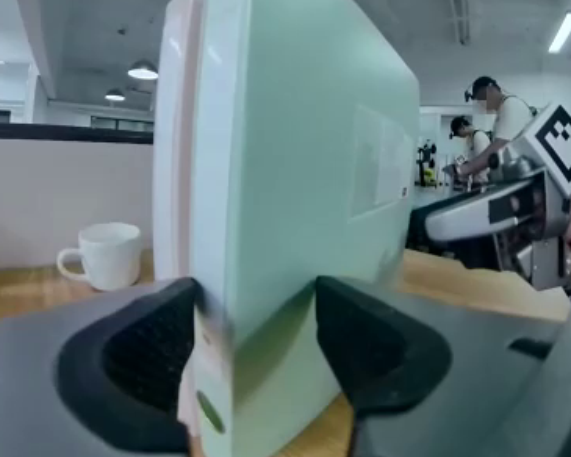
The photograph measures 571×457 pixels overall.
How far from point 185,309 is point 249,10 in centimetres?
11.4

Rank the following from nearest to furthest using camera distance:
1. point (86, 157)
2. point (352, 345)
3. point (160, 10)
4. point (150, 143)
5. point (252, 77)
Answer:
point (252, 77), point (352, 345), point (86, 157), point (150, 143), point (160, 10)

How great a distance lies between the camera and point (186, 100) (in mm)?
84

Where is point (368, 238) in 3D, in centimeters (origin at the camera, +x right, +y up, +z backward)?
(4.8, -0.7, -14.0)

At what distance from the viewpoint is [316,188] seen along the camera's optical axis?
0.327 feet

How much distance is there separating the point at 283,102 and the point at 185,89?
0.149 ft

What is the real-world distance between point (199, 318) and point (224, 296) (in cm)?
2.7

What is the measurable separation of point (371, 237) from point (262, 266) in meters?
0.08

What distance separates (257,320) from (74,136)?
18.11 inches

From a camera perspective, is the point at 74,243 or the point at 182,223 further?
the point at 74,243

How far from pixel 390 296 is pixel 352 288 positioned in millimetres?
15

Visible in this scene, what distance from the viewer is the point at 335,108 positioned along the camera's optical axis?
94 millimetres

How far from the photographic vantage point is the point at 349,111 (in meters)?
0.10

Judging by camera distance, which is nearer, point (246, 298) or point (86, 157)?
point (246, 298)

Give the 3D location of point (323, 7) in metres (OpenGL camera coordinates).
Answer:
(0.020, 0.094, -0.073)

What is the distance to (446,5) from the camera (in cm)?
230.2

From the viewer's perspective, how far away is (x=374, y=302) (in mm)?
80

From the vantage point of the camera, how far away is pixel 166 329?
77 mm

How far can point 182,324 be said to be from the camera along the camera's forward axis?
90 mm

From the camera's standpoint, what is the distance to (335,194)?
109 millimetres

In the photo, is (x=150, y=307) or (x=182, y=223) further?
(x=182, y=223)

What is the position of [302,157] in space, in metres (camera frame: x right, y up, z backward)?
(0.007, 0.027, -0.089)

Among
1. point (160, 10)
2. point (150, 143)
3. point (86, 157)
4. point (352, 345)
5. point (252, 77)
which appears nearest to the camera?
point (252, 77)
